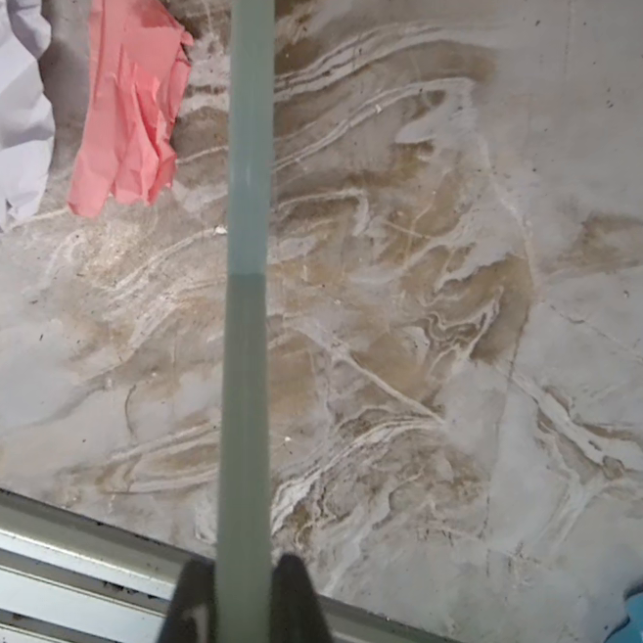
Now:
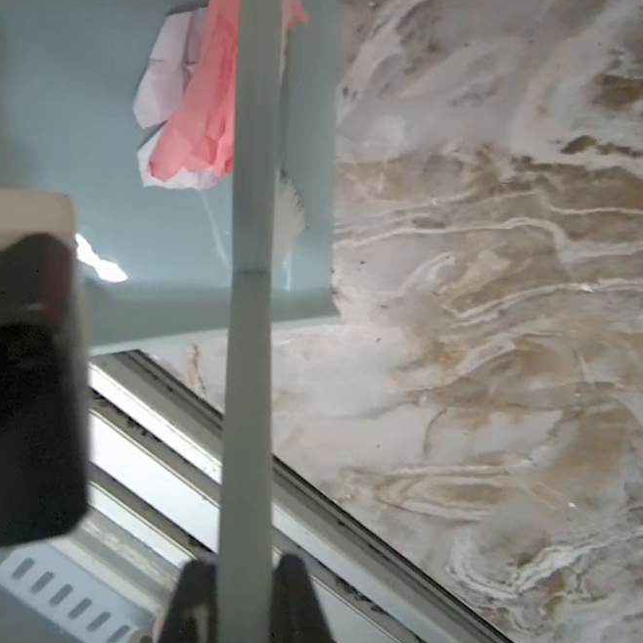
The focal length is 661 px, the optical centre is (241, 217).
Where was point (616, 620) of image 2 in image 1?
[367, 531]
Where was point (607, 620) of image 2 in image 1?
[359, 533]
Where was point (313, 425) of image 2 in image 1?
[10, 440]
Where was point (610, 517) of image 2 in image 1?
[326, 439]
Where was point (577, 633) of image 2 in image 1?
[339, 555]
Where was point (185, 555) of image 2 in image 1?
out of view
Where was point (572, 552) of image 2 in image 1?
[305, 482]
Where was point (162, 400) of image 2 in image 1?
out of view
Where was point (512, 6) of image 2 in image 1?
out of view
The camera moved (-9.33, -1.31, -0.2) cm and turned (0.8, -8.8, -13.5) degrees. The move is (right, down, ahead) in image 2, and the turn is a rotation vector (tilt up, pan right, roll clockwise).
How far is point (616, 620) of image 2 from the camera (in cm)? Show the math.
In image 1: (367, 531)
Lens distortion: small, but non-square pixels can throw off triangulation
Depth ≈ 28.2 cm
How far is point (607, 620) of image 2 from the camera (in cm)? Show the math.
In image 1: (359, 533)
Lens distortion: small, but non-square pixels can throw off triangulation
Depth ≈ 28.3 cm
